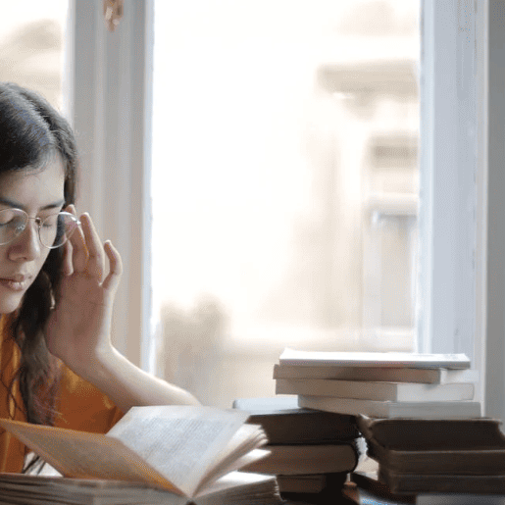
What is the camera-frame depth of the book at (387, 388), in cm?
227.2
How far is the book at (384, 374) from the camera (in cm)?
228.1
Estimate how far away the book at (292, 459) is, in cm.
229.1
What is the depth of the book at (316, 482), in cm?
229.3
